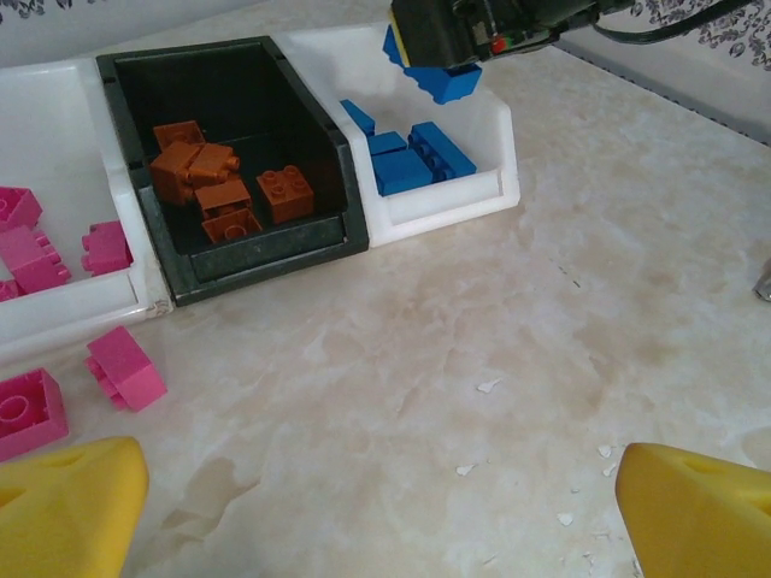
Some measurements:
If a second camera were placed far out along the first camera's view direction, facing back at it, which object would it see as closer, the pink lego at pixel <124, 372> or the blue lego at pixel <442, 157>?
the blue lego
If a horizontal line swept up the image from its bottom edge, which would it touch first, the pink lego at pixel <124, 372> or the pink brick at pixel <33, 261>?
the pink lego
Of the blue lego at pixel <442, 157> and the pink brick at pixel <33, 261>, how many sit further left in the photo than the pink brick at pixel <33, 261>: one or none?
none
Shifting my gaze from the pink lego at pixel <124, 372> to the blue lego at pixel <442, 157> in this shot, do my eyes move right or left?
right
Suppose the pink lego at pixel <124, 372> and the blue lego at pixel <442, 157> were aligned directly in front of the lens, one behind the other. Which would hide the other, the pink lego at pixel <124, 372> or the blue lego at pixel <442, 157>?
the pink lego
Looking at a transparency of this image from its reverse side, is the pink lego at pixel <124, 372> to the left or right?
right
